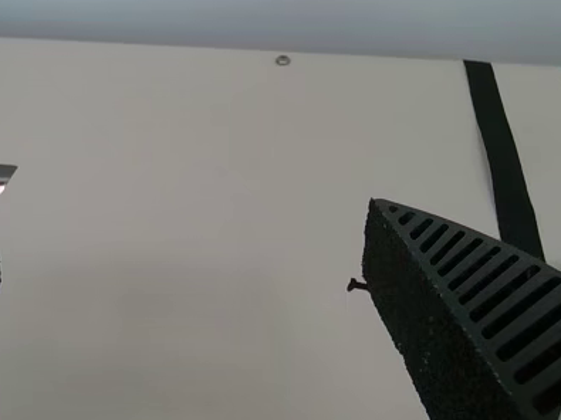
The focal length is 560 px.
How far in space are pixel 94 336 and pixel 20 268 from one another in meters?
0.079

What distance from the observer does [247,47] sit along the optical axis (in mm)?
597

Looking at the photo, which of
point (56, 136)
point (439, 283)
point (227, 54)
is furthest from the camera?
point (227, 54)

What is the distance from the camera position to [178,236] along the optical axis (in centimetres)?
37.8

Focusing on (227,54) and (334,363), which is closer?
(334,363)

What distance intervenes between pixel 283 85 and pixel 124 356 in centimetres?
29.5

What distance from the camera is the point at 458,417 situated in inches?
3.41

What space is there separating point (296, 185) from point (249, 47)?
24.1 cm

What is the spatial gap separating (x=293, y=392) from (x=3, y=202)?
0.254m

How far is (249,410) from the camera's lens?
29.2 centimetres

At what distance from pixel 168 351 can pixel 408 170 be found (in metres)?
0.226

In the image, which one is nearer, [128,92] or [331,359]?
[331,359]

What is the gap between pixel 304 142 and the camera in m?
0.453

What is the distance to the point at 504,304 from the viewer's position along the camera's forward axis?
8.6 cm

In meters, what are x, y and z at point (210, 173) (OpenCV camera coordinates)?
(-0.053, -0.027, 0.423)

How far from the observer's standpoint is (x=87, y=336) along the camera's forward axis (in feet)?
1.043

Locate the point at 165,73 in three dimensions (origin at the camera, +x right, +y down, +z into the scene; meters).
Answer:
(-0.110, -0.130, 0.524)

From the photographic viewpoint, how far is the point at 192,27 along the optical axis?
1.930 feet

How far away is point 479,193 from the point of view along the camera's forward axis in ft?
1.369

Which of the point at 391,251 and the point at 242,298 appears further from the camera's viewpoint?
the point at 242,298

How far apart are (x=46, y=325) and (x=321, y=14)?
40.6 centimetres

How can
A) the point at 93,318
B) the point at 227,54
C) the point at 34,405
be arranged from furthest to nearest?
the point at 227,54, the point at 93,318, the point at 34,405

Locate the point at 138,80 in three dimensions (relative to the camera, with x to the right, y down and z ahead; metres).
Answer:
(-0.134, -0.122, 0.516)
